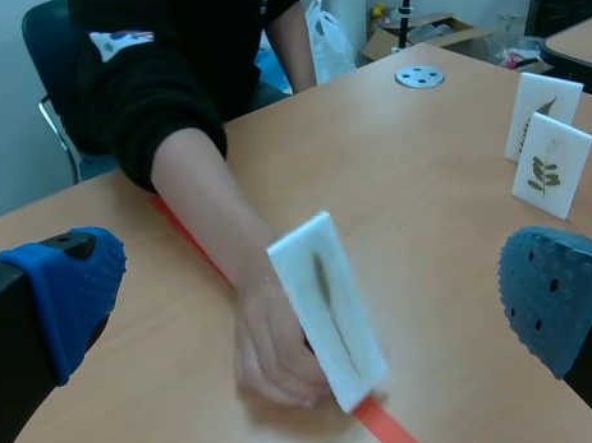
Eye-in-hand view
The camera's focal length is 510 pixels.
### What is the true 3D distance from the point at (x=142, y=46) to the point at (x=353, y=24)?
2.052m

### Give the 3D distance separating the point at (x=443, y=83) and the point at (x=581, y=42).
0.259m

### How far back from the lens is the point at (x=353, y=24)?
2.409m

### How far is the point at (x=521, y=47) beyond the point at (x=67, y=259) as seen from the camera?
2.152m

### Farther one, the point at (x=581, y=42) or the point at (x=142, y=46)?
the point at (x=581, y=42)

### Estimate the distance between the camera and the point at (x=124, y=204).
0.585m

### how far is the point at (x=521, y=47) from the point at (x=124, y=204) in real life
2.166m

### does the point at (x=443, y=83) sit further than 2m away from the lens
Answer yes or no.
no

